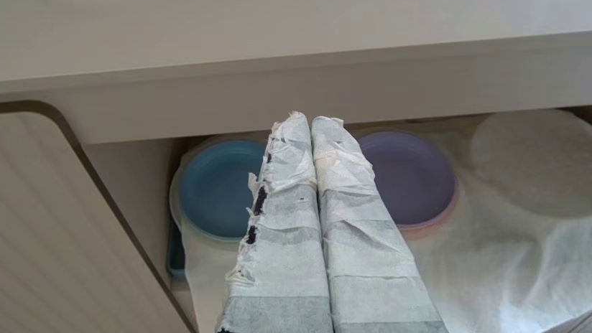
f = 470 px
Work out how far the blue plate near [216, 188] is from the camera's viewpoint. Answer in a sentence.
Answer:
From the viewpoint of this photo, the blue plate near [216, 188] is 83.1 centimetres away.
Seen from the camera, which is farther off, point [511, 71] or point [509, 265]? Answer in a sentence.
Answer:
Between point [511, 71] and point [509, 265], the one lying at greater depth is point [509, 265].
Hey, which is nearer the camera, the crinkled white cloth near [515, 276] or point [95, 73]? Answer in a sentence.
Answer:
In the comparison between the crinkled white cloth near [515, 276] and point [95, 73], the closer to the camera is point [95, 73].
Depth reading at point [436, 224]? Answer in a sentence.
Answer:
From where the picture was taken, point [436, 224] is about 77.3 centimetres away.
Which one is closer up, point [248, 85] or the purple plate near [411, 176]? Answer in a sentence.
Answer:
Between point [248, 85] and the purple plate near [411, 176], the lens is nearest to point [248, 85].
